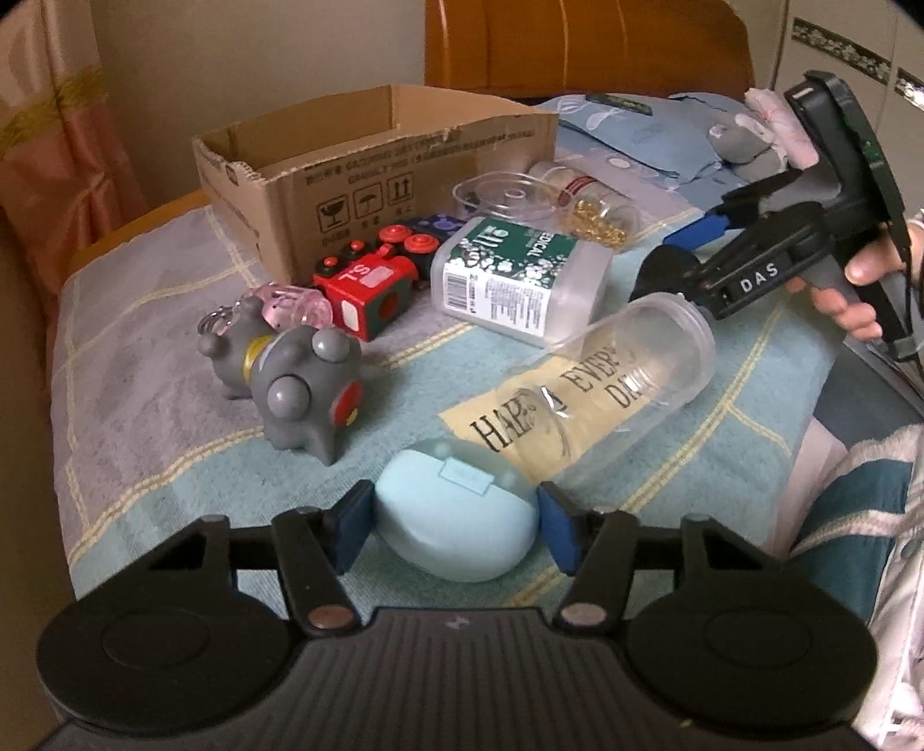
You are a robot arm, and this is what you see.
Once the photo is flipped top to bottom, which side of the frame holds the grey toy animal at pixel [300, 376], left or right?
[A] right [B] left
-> [B] left
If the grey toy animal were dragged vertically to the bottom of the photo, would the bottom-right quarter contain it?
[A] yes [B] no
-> [B] no
